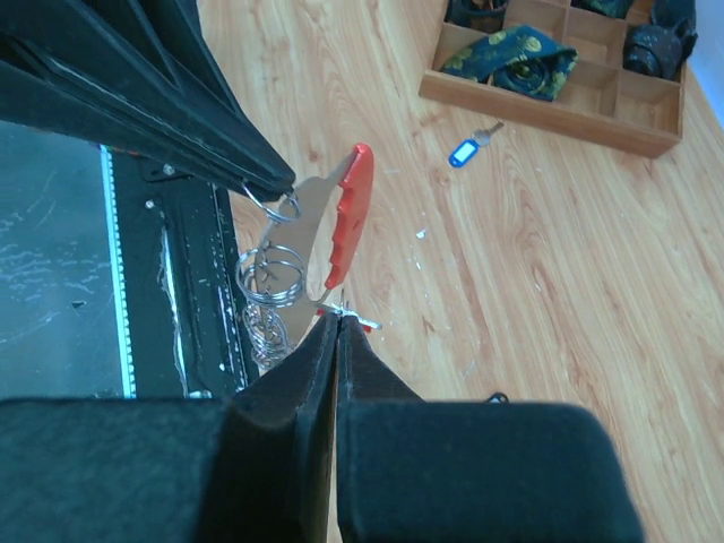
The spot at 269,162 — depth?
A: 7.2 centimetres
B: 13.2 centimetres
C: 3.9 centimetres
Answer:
B
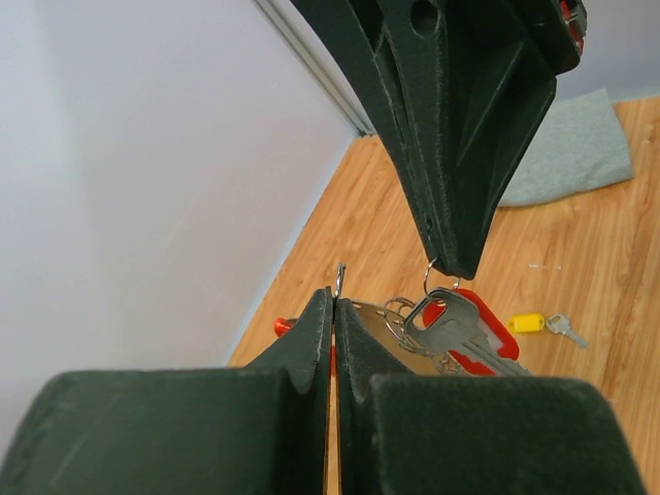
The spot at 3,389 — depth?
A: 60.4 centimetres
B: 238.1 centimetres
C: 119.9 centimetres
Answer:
A
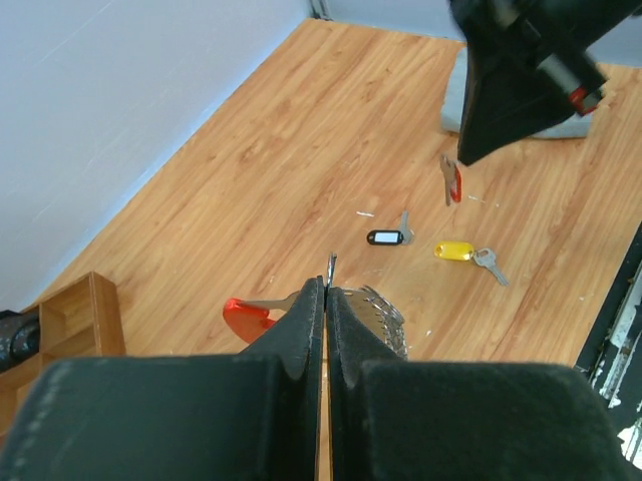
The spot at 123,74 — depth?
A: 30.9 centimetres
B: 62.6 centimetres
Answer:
B
